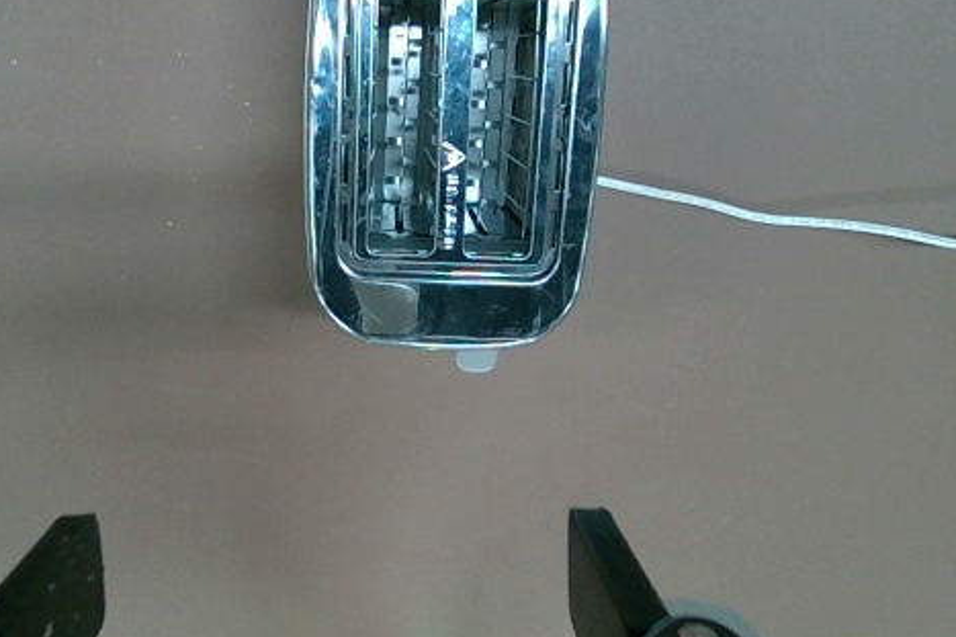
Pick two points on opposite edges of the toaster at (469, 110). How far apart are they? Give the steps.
Actual size: about 15.5 cm
Edges: (305, 100), (601, 119)
Size in pixels = sqrt((601 - 305)^2 + (119 - 100)^2) = 297 px
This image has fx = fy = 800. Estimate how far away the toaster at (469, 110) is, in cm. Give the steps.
Depth = focal length * actual size / size in pixels = 800 * 15.5 / 297 = 41.8 cm
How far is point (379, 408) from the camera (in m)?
0.637
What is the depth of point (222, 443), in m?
0.643
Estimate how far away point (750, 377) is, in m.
0.630
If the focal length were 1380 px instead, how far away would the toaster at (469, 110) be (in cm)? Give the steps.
Depth = focal length * actual size / size in pixels = 1380 * 15.5 / 297 = 72.0 cm
